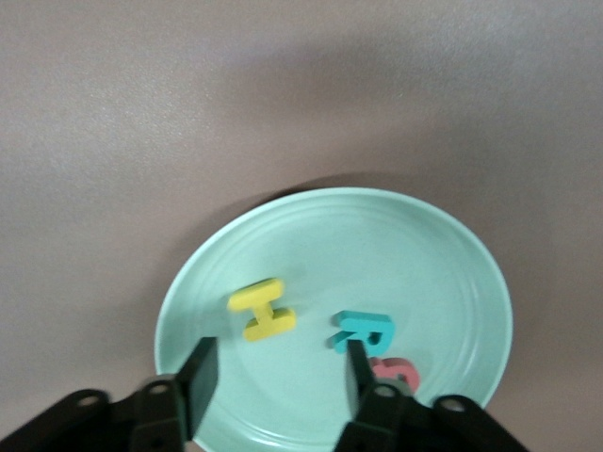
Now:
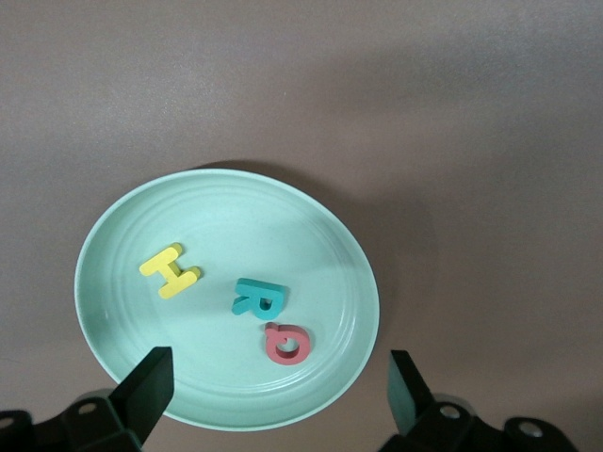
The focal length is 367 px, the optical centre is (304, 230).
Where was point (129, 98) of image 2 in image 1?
[212, 112]
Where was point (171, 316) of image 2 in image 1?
[259, 363]
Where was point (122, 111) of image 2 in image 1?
[204, 128]
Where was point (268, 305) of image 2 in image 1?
[376, 339]
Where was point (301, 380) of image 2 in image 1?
hidden
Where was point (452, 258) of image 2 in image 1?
[569, 262]
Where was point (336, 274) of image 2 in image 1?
[451, 293]
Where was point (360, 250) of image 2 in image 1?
[493, 264]
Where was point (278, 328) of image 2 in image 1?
[384, 363]
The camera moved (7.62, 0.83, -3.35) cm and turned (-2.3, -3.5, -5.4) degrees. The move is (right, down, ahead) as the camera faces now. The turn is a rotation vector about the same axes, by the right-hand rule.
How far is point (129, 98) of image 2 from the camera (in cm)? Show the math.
In image 1: (212, 112)
Lens distortion: small
Without the rotation = (212, 112) rotated by (2.3, 3.5, 5.4) degrees = (246, 90)
Disparity in x = 246 - 129 = 117 px
Pixels from centre = 246 - 304 = -58 px
Depth = (focal length × move right - pixels from centre × move ahead) / disparity = (367 × 7.62 - (-58) × (-3.35)) / 117 = (2796.54 - 194.3) / 117 = 2602.24 / 117 = 22.2 cm
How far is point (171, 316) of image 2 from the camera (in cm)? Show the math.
In image 1: (259, 363)
Lens distortion: small
Without the rotation = (259, 363) rotated by (2.3, 3.5, 5.4) degrees = (271, 342)
Disparity in x = 271 - 171 = 100 px
Pixels from centre = 271 - 304 = -33 px
Depth = (focal length × move right - pixels from centre × move ahead) / disparity = (367 × 7.62 - (-33) × (-3.35)) / 100 = (2796.54 - 110.55) / 100 = 2685.99 / 100 = 26.9 cm
